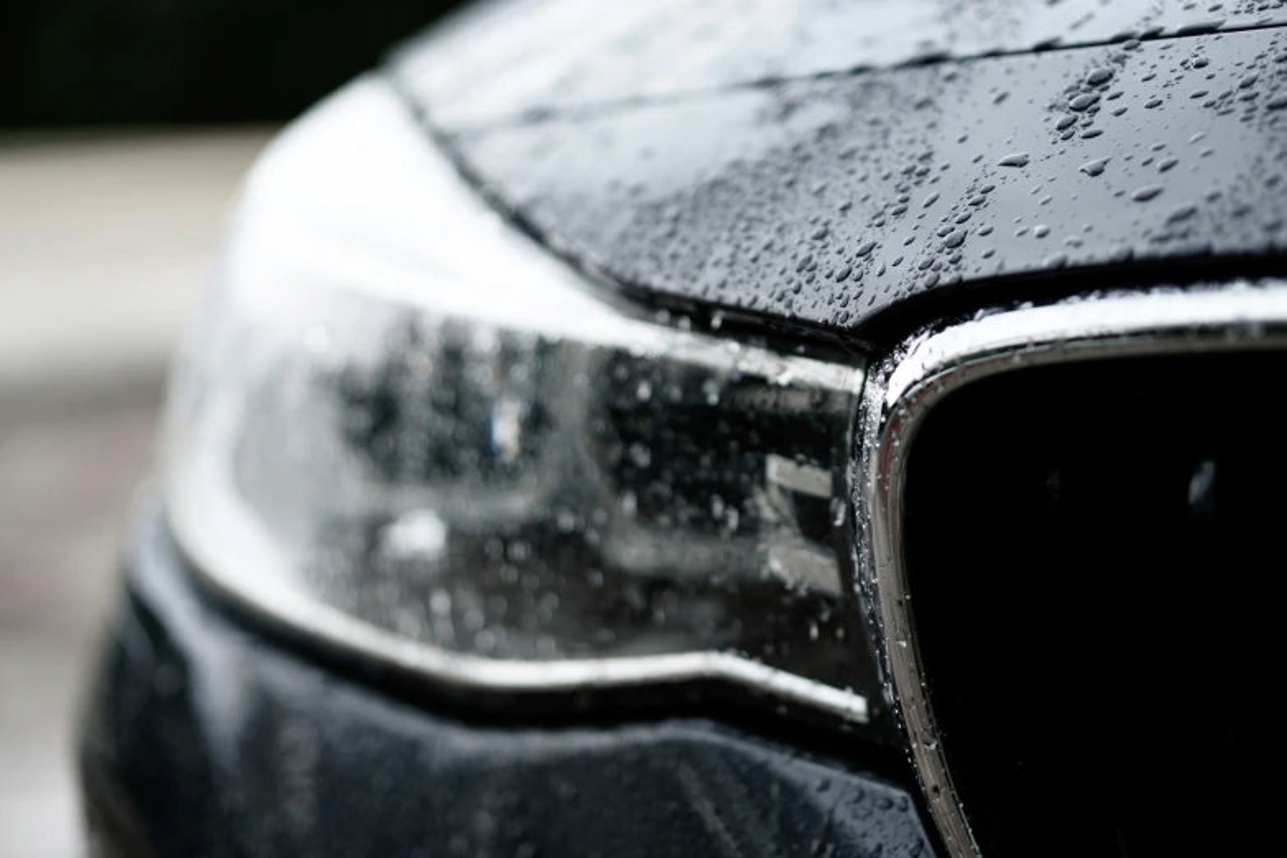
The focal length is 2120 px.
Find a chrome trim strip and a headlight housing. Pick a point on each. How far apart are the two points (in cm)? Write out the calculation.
Chrome trim strip: at (518, 671), depth ≈ 123.4 cm
Headlight housing: at (502, 449), depth ≈ 125.8 cm
Difference in the image plane ≈ 12.9 cm
Depth difference = 125.8 − 123.4 = 2.4 cm
Total distance = √(difference in the image plane² + depth difference²) = √(12.9² + 2.4²) = 13.1 cm
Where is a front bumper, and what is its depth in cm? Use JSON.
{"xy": [416, 766], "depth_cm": 123.6}
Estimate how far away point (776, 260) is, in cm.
112.8
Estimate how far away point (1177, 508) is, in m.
1.04
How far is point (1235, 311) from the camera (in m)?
0.95
